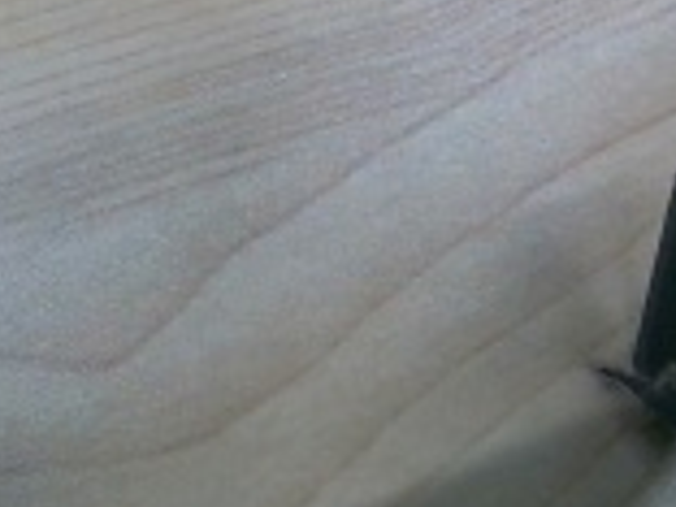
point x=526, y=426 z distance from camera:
10 cm
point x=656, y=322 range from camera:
9 cm
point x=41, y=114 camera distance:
10 cm
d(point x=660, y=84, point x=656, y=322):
4 cm
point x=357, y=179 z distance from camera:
11 cm
